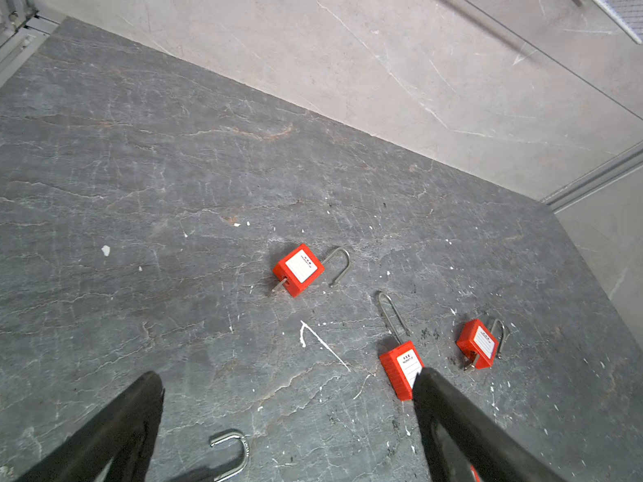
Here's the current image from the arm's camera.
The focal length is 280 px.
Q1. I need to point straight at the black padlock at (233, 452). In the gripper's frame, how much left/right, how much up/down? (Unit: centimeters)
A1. 4.3 centimeters left / 15.5 centimeters down

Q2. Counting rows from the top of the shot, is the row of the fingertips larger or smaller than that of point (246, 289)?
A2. larger

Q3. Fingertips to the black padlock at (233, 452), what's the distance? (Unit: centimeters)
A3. 17.2 centimeters

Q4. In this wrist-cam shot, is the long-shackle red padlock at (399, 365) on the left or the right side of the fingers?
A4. right

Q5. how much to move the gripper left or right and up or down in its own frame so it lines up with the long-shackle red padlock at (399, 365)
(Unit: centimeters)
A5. 11.9 centimeters right / 16.0 centimeters down

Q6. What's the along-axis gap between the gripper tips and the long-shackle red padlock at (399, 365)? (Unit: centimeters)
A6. 13.9 centimeters

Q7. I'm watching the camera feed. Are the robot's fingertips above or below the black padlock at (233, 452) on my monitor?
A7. above

